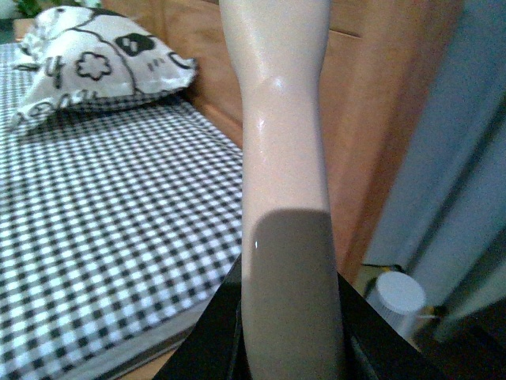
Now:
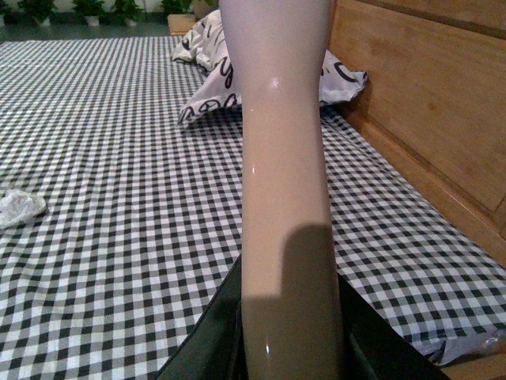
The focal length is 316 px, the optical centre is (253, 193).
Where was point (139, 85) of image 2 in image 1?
hidden
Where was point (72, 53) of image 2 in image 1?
hidden
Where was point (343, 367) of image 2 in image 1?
on the gripper
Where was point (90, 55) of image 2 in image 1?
hidden
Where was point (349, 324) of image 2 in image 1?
on the gripper
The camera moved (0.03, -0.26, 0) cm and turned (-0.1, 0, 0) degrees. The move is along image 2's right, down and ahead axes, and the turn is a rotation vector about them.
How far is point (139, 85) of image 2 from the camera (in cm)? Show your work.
In image 1: hidden, so can't triangulate
Depth by eye ≈ 89.3 cm
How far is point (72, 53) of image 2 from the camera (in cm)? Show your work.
In image 1: hidden, so can't triangulate
Depth by eye ≈ 111.0 cm
